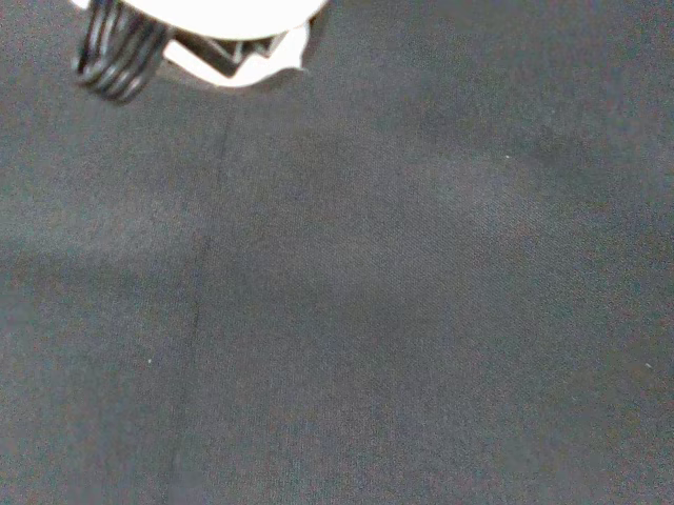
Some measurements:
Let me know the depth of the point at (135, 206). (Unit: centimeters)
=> 20.1 centimeters.
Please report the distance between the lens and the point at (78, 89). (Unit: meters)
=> 0.217 meters.
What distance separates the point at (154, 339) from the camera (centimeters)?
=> 18.5 centimeters.
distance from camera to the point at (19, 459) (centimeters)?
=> 17.1 centimeters.
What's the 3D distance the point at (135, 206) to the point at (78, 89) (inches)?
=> 1.9 inches.
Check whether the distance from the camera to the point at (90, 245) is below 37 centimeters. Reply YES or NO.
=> YES.
